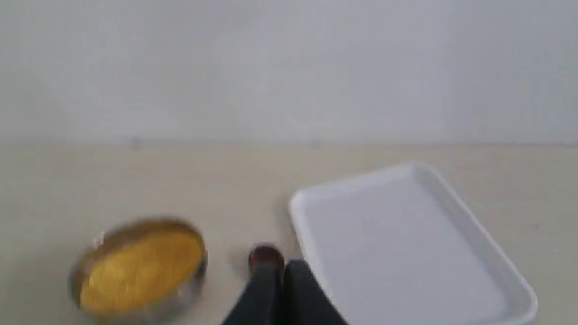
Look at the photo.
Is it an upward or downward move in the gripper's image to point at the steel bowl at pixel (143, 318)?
down
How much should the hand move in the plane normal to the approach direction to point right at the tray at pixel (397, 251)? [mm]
right: 134 millimetres / down: 203 millimetres
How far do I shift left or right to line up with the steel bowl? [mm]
left: 127 millimetres
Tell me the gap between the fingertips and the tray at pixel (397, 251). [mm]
about 441 millimetres
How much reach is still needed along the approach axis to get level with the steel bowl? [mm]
about 274 millimetres
